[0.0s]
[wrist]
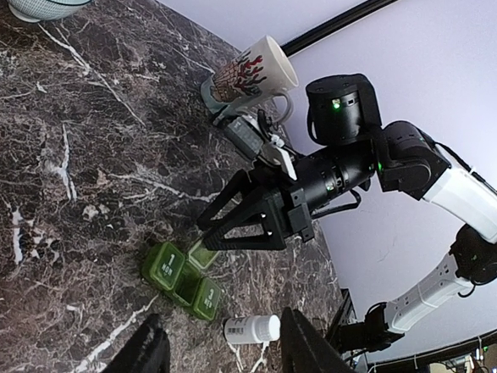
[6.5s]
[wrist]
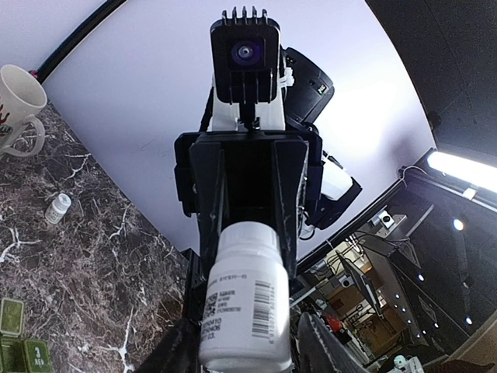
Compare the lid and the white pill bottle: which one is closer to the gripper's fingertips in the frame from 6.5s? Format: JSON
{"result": "white pill bottle"}
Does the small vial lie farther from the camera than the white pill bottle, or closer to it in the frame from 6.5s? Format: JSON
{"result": "farther"}
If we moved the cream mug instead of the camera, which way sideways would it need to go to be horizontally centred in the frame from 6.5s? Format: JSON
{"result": "right"}
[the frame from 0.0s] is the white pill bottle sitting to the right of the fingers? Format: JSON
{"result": true}
